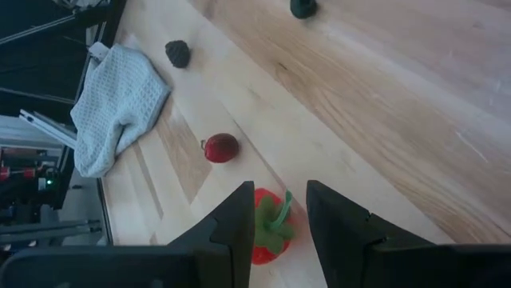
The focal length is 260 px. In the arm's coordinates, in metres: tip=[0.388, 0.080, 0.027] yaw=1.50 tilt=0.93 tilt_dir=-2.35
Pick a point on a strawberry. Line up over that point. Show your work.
Strawberry: at (267, 228)
Going straight down, the gripper lands at: (330, 191)
Error right in the image ≈ -0.021 m
Error up in the image ≈ -0.018 m
Image right, in the arm's axes = (cos(yaw), sin(yaw)) = (cos(1.50), sin(1.50)) = (0.071, 0.997)
Image up, in the arm's axes = (-sin(yaw), cos(yaw)) = (-0.997, 0.071)
Move = error right × image right + error up × image up = -0.021 × (0.071, 0.997) + (-0.018) × (-0.997, 0.071) = (0.016, -0.022) m
Target = tip + move = (0.388, 0.080) + (0.016, -0.022) = (0.404, 0.058) m
Distance to move = √(0.016² + (-0.022)²) = 0.027 m
Lined up before moving (within 0.02 m)? 0.027 ≥ 0.02, so no
